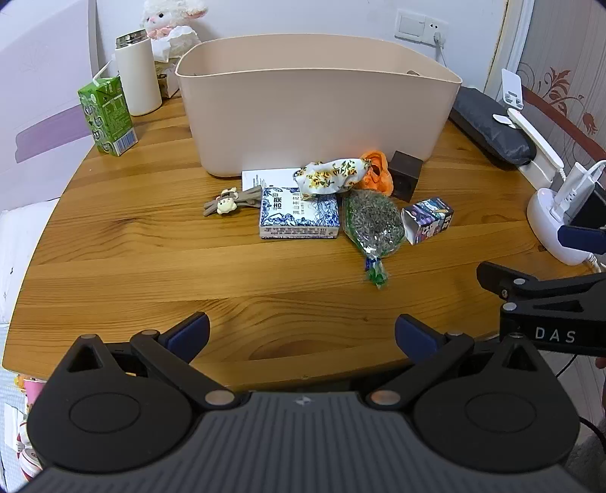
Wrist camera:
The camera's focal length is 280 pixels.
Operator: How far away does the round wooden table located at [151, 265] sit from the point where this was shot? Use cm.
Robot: The camera is 21.4 cm from the round wooden table located at [151, 265].
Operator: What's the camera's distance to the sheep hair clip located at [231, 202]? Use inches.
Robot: I'd say 9.5 in.
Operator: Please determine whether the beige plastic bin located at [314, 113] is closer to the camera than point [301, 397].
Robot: no
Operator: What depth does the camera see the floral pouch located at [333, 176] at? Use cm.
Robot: I'd estimate 21.2 cm.
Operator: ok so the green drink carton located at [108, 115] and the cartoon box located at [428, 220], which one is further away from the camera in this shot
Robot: The green drink carton is more distant.
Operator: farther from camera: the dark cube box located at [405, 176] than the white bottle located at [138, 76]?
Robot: no
